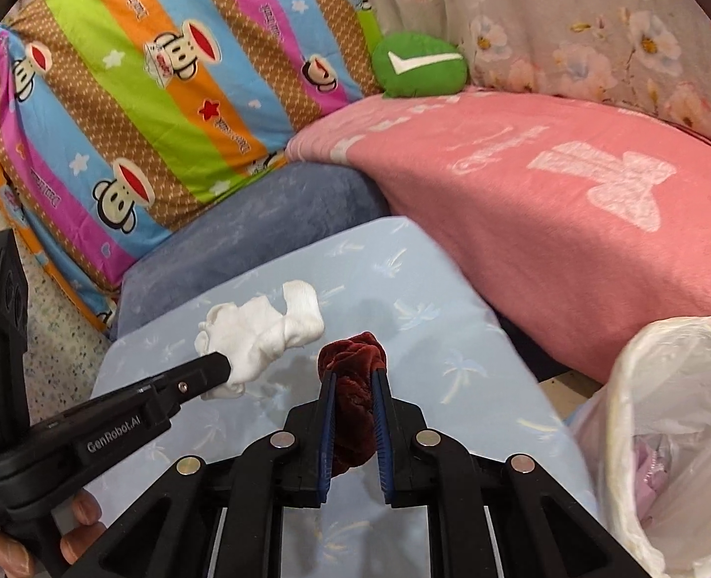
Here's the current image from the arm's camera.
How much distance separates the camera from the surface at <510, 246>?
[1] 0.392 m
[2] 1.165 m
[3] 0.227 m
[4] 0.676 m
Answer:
1
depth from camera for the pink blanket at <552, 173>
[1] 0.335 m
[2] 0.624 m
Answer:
1
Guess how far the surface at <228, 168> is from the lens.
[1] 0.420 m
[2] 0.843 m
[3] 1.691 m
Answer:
2
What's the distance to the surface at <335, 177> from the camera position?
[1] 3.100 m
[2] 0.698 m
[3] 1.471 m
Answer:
2
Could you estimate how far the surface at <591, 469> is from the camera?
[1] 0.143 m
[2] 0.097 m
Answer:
1
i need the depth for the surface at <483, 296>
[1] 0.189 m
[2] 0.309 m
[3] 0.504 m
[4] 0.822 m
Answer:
3
